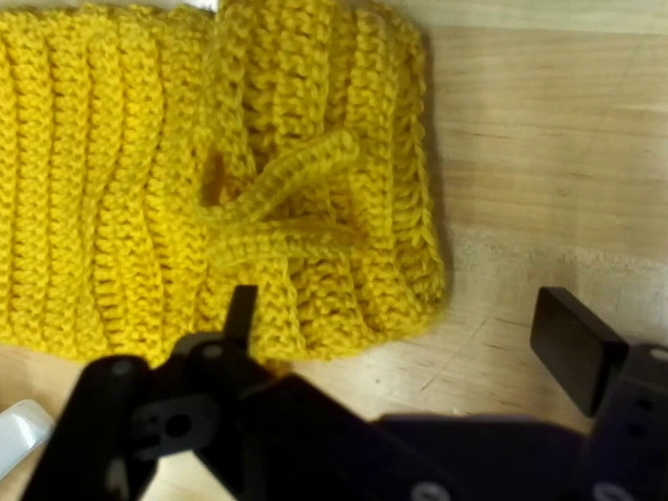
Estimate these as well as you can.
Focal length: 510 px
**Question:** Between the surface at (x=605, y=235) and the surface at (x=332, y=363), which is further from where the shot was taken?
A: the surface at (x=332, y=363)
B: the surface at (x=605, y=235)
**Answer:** A

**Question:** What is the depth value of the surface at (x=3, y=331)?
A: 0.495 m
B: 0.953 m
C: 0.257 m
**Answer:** C

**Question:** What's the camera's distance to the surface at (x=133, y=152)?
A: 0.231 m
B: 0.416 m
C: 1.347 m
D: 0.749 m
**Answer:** A

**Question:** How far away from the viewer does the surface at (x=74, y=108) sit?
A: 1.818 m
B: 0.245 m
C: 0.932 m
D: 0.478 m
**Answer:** B

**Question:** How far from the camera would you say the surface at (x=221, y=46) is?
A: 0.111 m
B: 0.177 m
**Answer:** B

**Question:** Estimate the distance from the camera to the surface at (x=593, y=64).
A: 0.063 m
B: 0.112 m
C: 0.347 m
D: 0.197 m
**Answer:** D

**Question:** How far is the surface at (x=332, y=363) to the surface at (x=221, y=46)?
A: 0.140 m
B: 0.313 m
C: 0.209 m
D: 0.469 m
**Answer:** A

